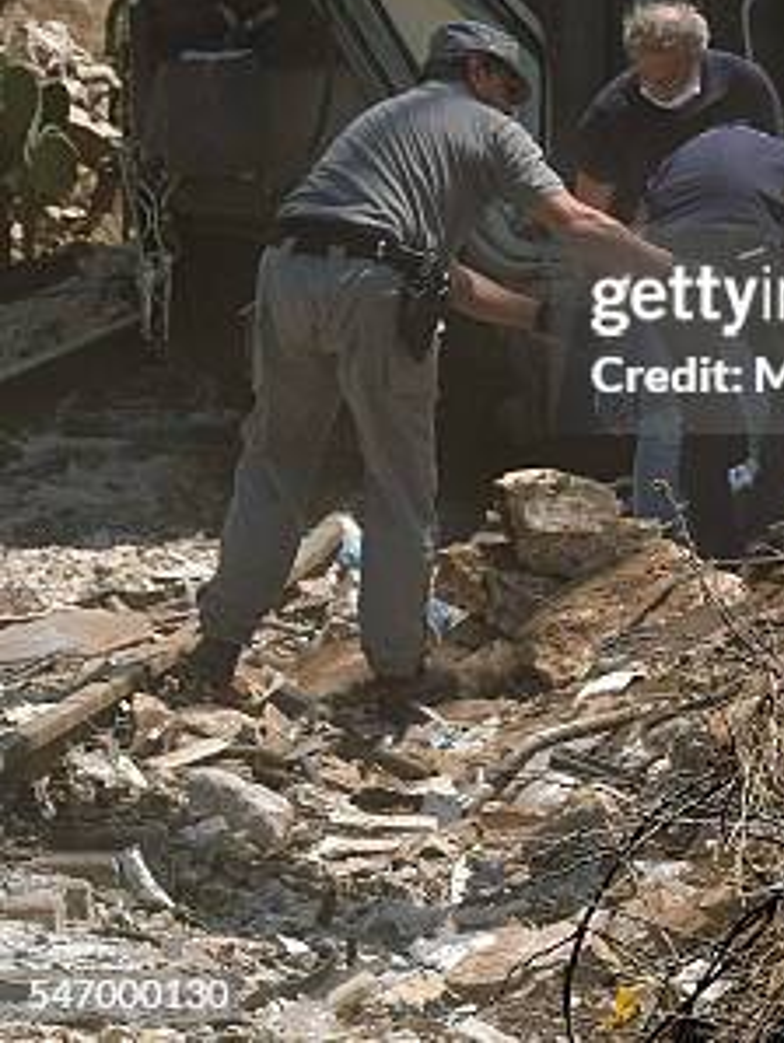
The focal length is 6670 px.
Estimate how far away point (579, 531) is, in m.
14.941
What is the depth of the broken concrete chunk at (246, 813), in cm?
1265.9
